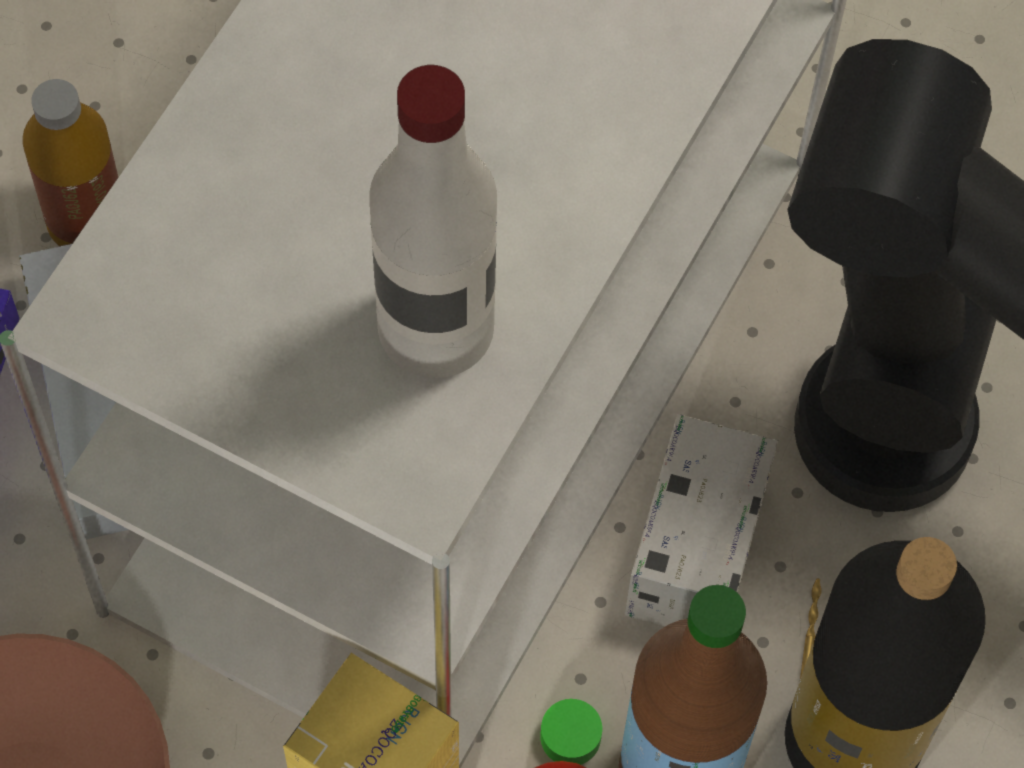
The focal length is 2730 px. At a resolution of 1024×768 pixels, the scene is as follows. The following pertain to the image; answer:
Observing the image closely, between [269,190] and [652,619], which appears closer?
[269,190]

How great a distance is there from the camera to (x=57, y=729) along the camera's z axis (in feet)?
5.673

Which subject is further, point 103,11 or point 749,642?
point 103,11

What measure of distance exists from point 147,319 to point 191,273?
0.112ft

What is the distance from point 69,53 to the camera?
1944 millimetres

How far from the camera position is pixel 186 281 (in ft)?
4.637

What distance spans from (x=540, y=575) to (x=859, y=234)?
377 millimetres

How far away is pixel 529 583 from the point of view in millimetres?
1769

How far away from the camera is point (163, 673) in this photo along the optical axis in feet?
5.746

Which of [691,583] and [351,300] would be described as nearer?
[351,300]

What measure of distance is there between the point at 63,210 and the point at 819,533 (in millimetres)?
546

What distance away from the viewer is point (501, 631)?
175.5cm

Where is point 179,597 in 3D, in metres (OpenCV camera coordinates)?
(-0.214, 0.138, 1.761)

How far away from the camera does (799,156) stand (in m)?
1.890

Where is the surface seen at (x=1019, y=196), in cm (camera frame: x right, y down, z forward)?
(27.9, -10.3, 150.2)

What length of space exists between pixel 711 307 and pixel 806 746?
0.329 m

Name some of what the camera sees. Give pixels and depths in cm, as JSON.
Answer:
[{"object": "cap", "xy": [571, 731], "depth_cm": 172.0}]

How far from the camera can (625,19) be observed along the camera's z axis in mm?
1484
